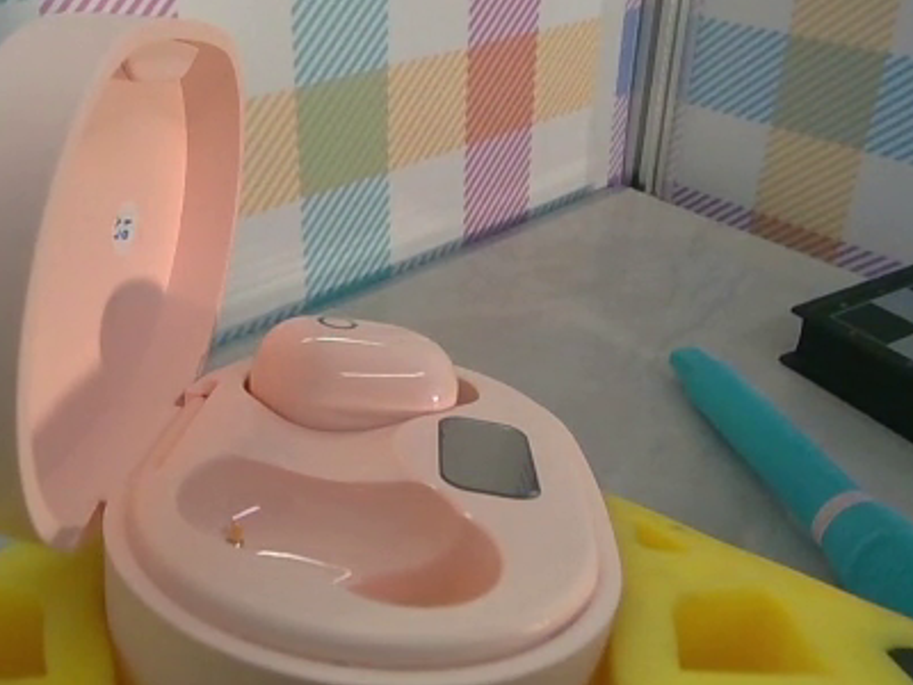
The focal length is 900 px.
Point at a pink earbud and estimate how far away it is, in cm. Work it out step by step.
Pixel: (329, 373)
Edge pixels: (249, 373), (455, 373)
Apparent size = 455 - 249 = 206 px
Physical size ≈ 2.1 cm
Distance = focal length × physical size / apparent size = 900 × 2.1 / 206 = 9.2 cm
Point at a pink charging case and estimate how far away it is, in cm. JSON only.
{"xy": [459, 558], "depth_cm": 6.7}
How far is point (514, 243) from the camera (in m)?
0.79
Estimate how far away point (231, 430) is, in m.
0.08
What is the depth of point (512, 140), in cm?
82.2
